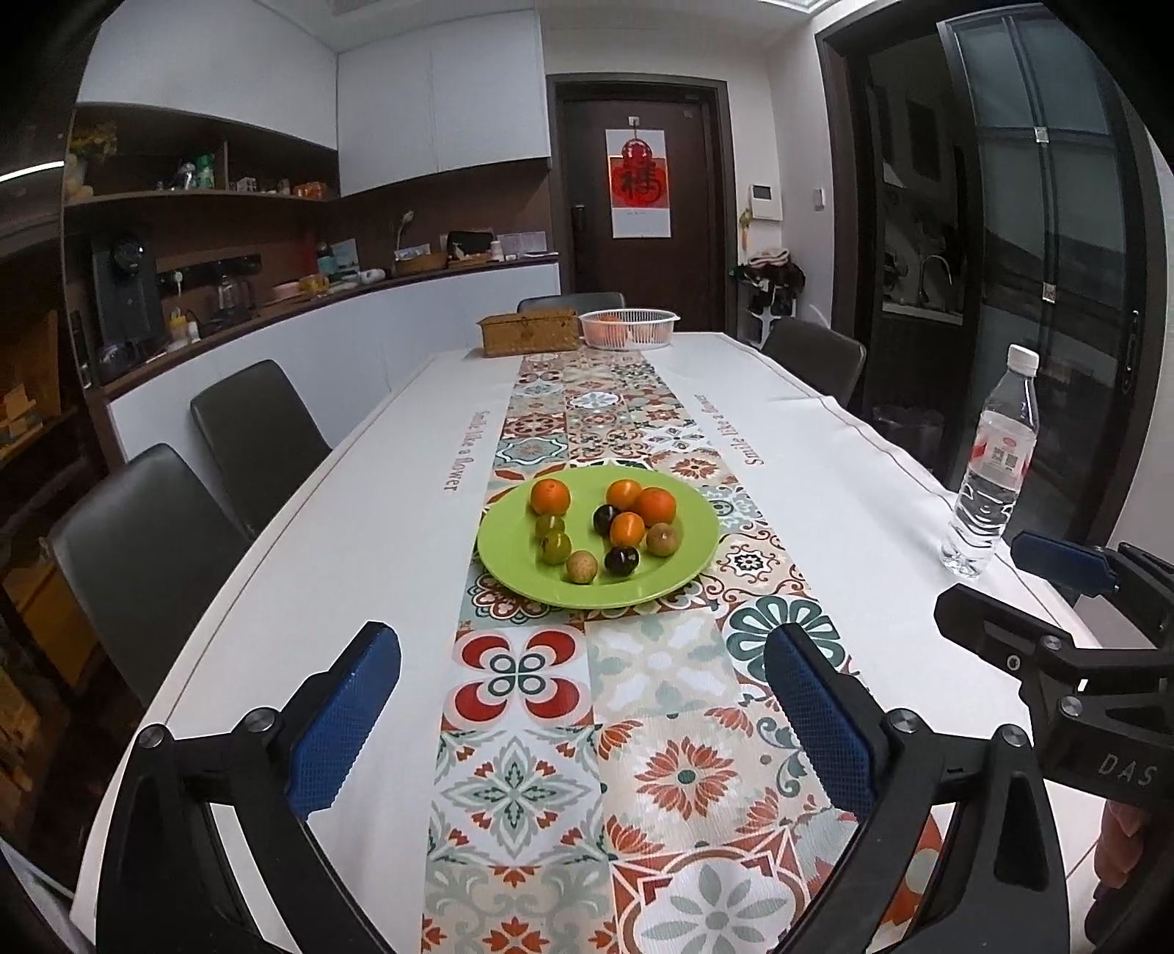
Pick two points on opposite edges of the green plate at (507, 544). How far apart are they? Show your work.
Actual span ≈ 21.4 cm
Edges: (478, 537), (718, 537)
Span in pixels = 718 - 478 = 240 px
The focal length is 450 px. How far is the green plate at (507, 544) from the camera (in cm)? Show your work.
Depth = focal length × actual span / span in pixels = 450 × 21.4 / 240 = 40.1 cm
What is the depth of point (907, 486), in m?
0.47
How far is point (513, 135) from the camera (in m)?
1.50
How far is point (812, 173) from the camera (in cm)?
154.1
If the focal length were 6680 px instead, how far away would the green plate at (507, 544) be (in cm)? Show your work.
Depth = focal length × actual span / span in pixels = 6680 × 21.4 / 240 = 595.6 cm
